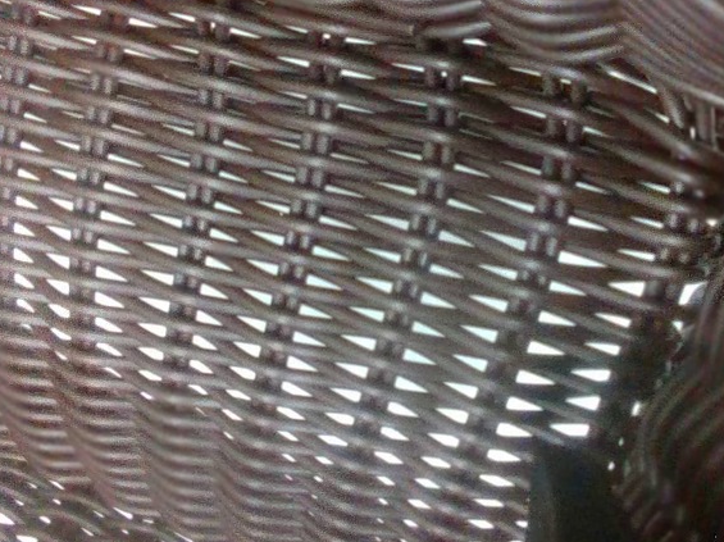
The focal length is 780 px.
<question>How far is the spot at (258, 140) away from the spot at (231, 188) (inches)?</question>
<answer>0.5 inches.</answer>
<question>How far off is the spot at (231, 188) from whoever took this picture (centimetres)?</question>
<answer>15.7 centimetres.</answer>
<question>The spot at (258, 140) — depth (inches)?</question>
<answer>6.0 inches.</answer>
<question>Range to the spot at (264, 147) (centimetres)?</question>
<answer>15.2 centimetres.</answer>
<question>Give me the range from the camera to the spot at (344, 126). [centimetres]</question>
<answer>14.7 centimetres.</answer>
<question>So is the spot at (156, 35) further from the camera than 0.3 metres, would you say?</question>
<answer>No.</answer>
